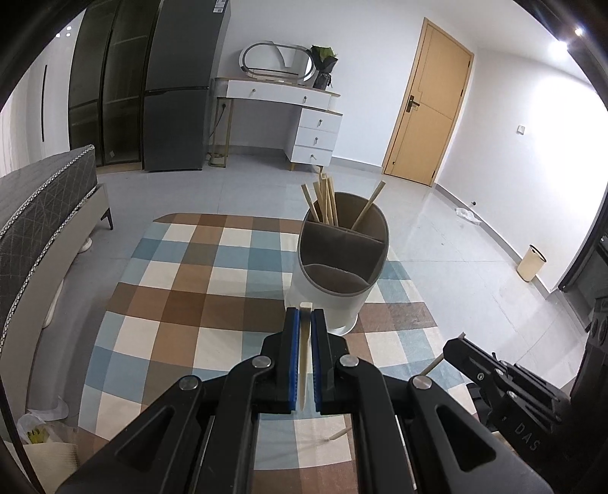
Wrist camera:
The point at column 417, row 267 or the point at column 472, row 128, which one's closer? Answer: point at column 417, row 267
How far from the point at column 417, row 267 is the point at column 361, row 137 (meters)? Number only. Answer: 1.69
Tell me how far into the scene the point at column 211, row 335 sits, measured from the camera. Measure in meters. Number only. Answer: 0.29
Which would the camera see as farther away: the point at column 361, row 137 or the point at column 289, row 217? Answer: point at column 361, row 137
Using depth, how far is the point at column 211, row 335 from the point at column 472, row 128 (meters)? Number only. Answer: 3.29
